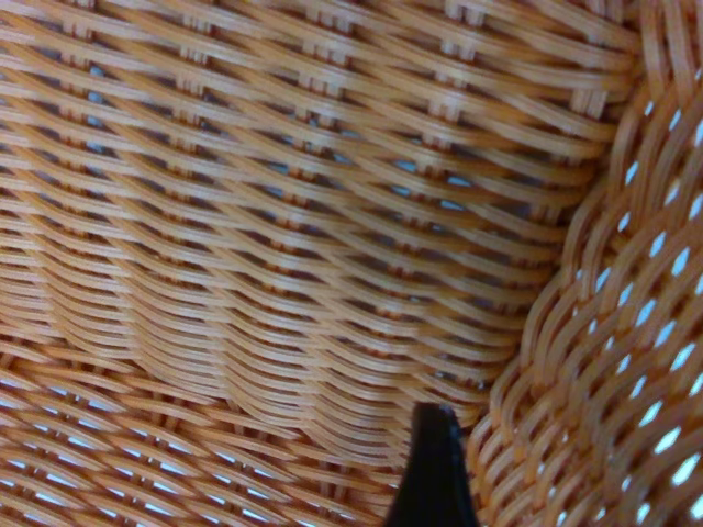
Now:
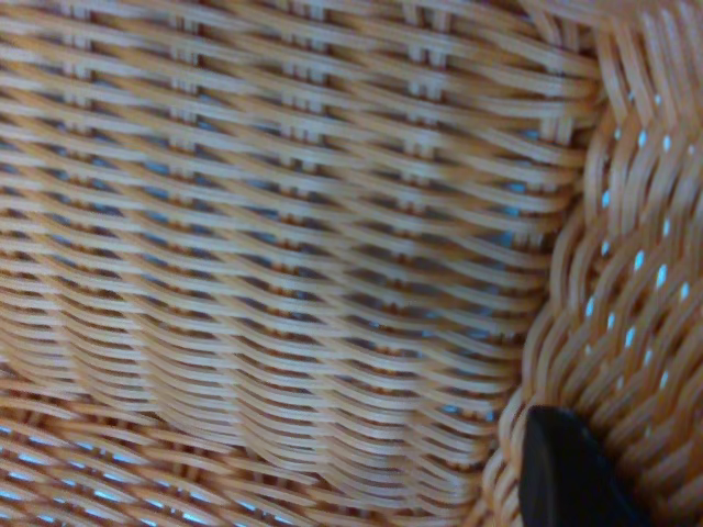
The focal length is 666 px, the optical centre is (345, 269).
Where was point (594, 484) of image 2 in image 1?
on the gripper
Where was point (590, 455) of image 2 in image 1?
on the gripper
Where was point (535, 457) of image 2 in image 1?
on the gripper
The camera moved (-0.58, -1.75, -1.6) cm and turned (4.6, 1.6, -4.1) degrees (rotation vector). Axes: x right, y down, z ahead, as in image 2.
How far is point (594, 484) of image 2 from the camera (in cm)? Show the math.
In image 1: it moves with the camera, so can't triangulate
Depth by eye: about 9.5 cm
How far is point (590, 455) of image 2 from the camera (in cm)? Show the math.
In image 1: it moves with the camera, so can't triangulate
Depth by eye: about 10.4 cm
